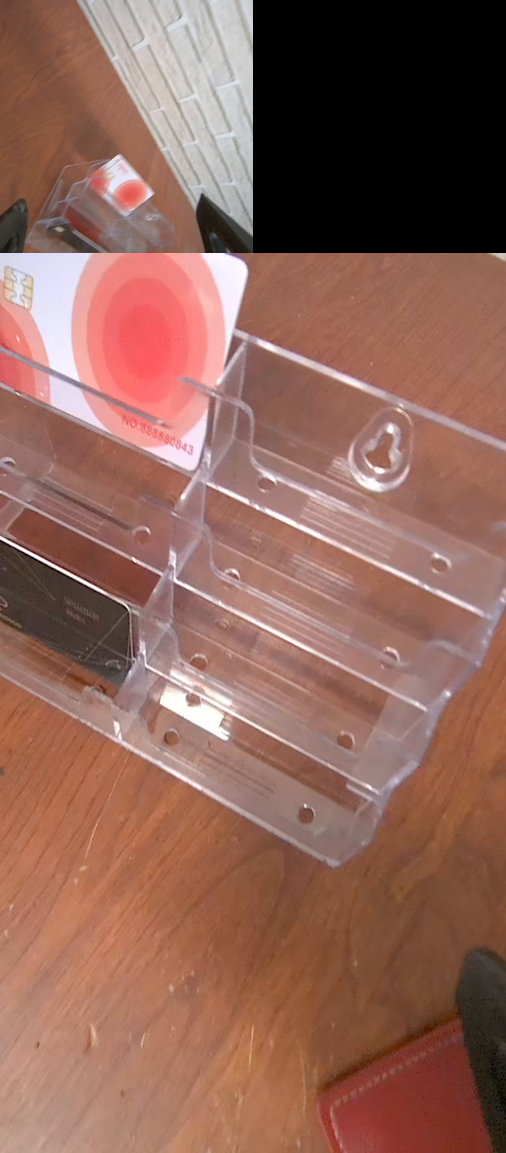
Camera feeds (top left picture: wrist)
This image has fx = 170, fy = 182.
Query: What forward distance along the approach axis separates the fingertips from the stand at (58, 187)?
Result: That'd be 0.132m.
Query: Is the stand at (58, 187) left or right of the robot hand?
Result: For the stand at (58, 187), it's left.
